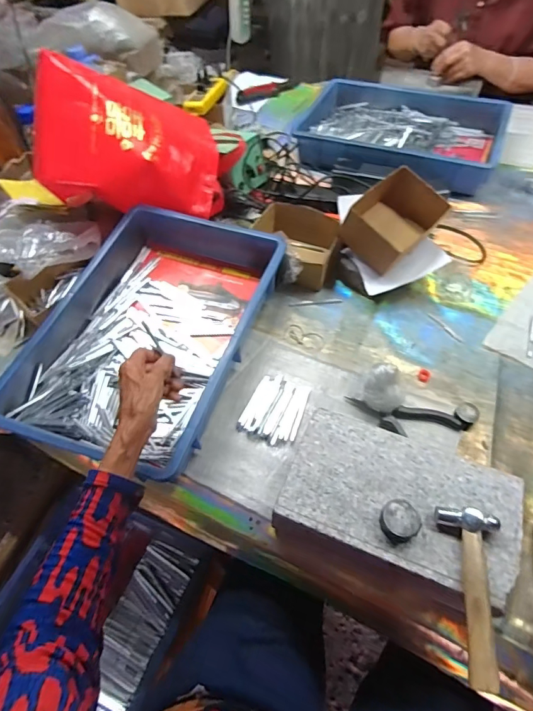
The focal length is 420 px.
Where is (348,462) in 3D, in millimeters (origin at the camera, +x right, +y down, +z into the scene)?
(95, 123, 487)

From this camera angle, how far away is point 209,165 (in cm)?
77.7

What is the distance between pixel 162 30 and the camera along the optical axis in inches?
55.09

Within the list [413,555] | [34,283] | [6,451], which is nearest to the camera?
[413,555]

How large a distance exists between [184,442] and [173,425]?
0.091m

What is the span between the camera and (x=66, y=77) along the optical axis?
2.211 ft

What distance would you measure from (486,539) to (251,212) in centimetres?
70.9

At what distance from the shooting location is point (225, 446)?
1.932ft

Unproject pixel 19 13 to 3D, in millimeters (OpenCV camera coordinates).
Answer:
(-748, -1034, 1283)

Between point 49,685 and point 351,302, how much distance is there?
2.028ft

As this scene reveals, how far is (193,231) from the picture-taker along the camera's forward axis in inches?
30.00

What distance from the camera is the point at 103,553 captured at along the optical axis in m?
0.406

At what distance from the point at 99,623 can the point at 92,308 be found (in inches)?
18.67

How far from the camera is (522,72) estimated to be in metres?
1.106

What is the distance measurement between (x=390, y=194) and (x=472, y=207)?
246 millimetres

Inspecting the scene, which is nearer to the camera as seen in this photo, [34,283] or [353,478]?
[353,478]

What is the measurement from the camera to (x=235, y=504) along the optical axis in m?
0.543

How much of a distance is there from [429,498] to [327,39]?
2056 mm

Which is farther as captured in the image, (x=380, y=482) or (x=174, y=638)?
(x=174, y=638)

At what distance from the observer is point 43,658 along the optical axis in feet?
1.052

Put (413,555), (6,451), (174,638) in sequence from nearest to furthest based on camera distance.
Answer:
1. (413,555)
2. (174,638)
3. (6,451)

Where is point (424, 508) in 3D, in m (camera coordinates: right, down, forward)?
(0.170, 0.164, 0.454)

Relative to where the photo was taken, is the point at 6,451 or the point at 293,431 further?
the point at 6,451
